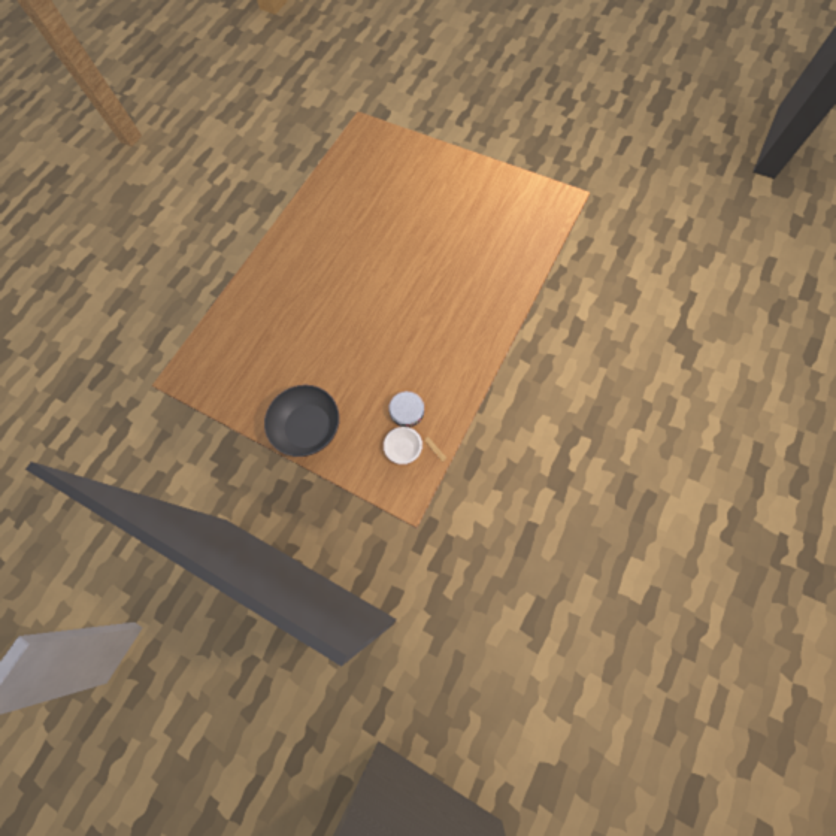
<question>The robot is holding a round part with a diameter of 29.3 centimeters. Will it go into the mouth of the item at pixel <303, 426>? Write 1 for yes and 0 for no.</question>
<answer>0</answer>
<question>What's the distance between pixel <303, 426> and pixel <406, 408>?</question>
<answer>25.9 centimeters.</answer>
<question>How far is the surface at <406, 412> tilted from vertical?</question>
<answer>89 deg.</answer>
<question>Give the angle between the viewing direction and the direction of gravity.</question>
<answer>20 deg.</answer>
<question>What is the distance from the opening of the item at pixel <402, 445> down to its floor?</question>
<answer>2.2 centimeters.</answer>
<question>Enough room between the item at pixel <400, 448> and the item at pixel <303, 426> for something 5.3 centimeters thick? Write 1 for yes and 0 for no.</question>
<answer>1</answer>
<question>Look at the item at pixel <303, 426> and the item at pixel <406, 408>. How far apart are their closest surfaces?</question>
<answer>11.8 centimeters.</answer>
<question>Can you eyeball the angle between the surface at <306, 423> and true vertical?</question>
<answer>90 deg.</answer>
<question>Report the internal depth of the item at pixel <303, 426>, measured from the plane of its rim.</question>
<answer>4.8 centimeters.</answer>
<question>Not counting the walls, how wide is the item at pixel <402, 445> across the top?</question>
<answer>8.0 centimeters.</answer>
